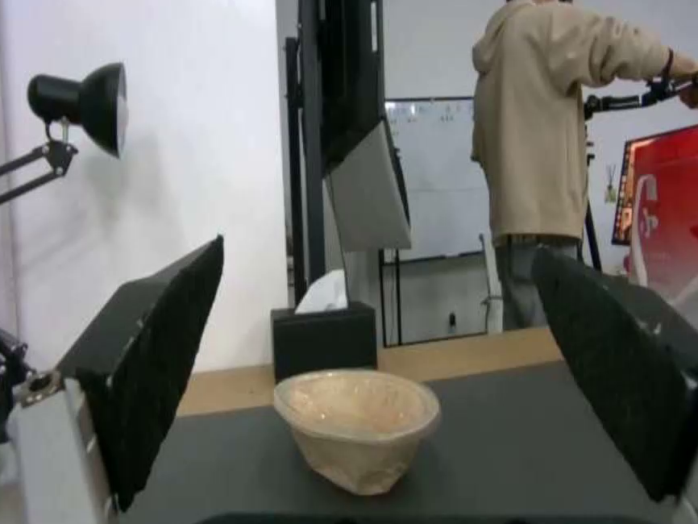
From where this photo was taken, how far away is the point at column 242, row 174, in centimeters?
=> approx. 91.7 centimeters
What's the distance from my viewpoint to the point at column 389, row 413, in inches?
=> approx. 19.7 inches
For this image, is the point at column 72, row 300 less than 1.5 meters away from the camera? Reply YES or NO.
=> YES
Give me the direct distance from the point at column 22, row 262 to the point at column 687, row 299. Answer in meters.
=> approx. 1.190 meters
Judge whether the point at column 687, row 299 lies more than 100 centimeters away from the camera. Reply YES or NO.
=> NO
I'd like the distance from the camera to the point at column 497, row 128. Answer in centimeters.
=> approx. 149.2 centimeters
